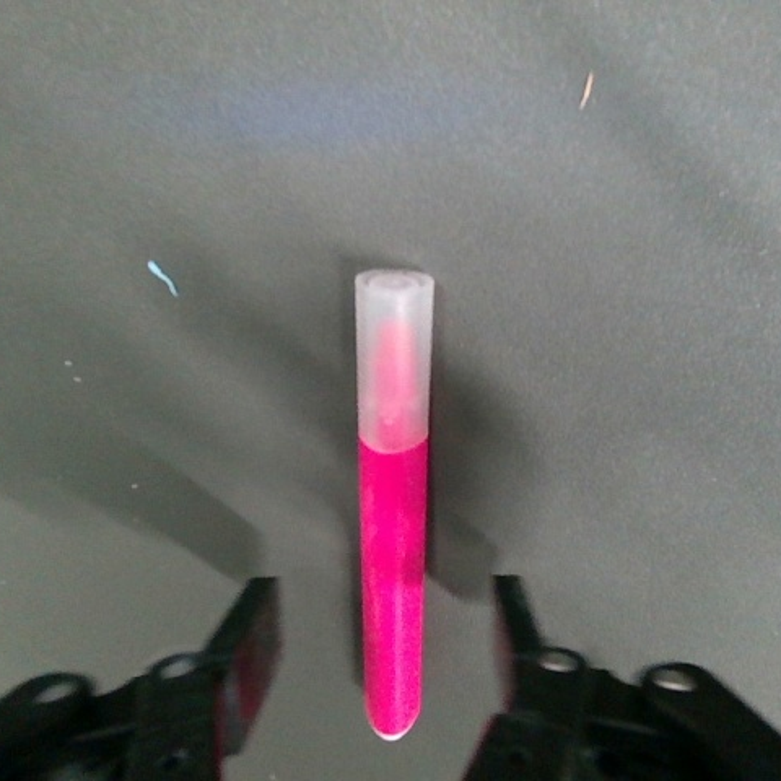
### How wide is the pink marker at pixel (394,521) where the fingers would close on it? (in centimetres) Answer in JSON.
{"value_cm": 1.6}

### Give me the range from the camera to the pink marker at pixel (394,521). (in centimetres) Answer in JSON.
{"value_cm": 14.6}

